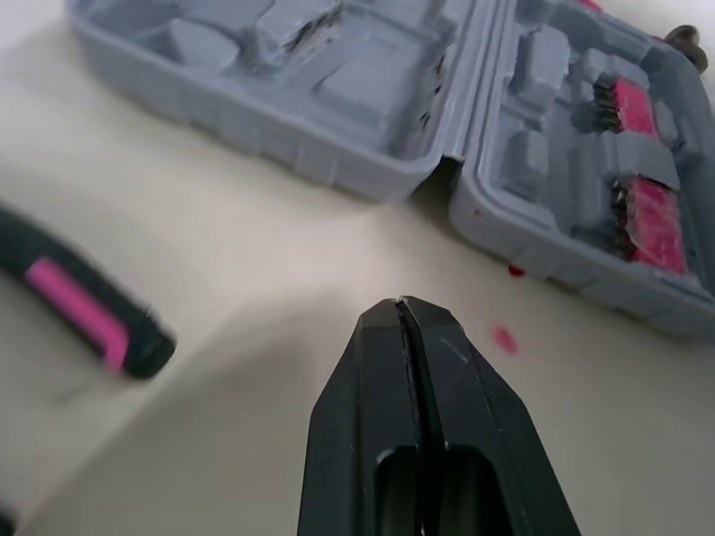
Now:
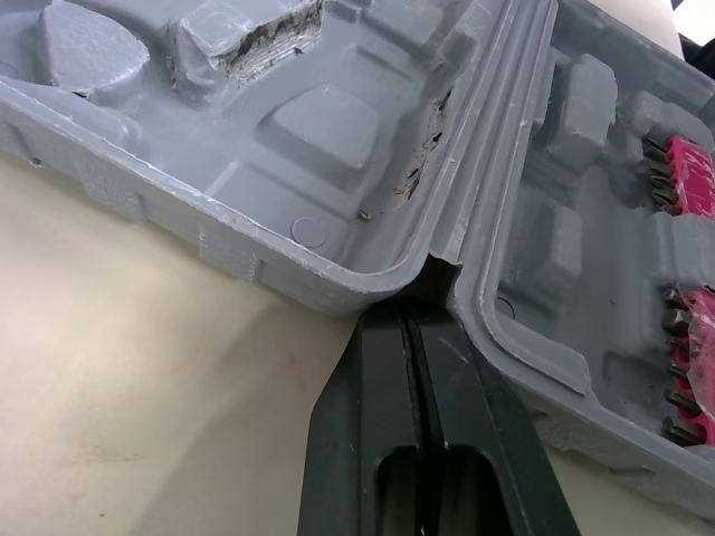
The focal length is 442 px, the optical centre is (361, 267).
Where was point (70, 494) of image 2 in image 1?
hidden
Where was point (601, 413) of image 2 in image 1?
moved
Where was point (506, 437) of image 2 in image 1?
on the gripper
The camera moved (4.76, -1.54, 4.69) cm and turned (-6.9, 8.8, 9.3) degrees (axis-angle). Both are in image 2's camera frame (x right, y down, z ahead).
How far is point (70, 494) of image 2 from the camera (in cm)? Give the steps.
In image 1: hidden, so can't triangulate
Depth ≈ 6.9 cm
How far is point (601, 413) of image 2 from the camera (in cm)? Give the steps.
In image 1: it moved, so can't triangulate
Depth ≈ 7.7 cm
